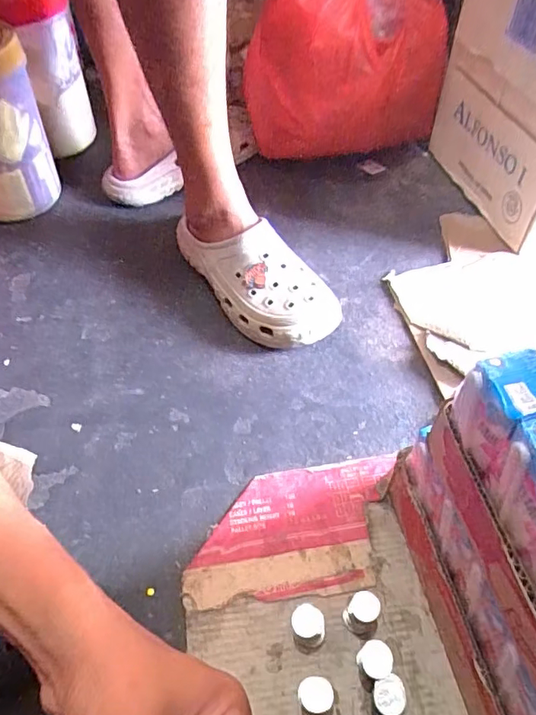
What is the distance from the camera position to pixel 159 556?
1.577 ft

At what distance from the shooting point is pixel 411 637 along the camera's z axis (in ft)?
1.415

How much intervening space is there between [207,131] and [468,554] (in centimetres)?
48.3

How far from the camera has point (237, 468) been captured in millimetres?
534

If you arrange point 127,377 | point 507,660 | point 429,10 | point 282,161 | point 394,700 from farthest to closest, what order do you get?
point 282,161 → point 429,10 → point 127,377 → point 394,700 → point 507,660

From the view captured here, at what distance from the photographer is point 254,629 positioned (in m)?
0.438

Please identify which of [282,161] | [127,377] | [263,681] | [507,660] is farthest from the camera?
[282,161]

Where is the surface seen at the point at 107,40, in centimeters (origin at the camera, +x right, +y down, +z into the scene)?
(-20.2, -39.9, 63.5)

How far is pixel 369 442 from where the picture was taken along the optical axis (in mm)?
549

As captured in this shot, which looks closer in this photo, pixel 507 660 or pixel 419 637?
pixel 507 660

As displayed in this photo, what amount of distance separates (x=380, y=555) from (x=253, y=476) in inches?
5.75

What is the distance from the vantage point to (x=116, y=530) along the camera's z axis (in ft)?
1.627

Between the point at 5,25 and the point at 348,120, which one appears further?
the point at 348,120

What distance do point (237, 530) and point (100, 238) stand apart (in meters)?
0.491

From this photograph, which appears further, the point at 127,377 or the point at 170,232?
the point at 170,232

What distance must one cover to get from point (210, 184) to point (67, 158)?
1.380 feet

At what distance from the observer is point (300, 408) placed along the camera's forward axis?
577mm

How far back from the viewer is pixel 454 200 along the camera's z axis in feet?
2.551

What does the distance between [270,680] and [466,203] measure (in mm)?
684

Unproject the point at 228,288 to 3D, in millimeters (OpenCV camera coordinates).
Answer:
(-50, -87, 638)

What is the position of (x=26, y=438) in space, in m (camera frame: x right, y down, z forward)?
(-0.268, 0.090, 0.552)

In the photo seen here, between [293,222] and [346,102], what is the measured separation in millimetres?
185

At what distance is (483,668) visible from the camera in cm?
36.7
